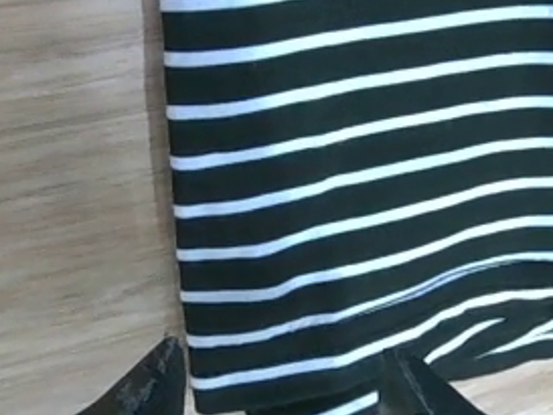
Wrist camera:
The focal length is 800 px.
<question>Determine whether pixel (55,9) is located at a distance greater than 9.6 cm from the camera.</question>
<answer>yes</answer>
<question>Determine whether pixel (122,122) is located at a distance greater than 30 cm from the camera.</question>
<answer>no</answer>
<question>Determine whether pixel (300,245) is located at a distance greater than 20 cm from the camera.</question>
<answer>no</answer>
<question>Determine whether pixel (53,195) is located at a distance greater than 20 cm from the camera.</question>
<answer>no</answer>
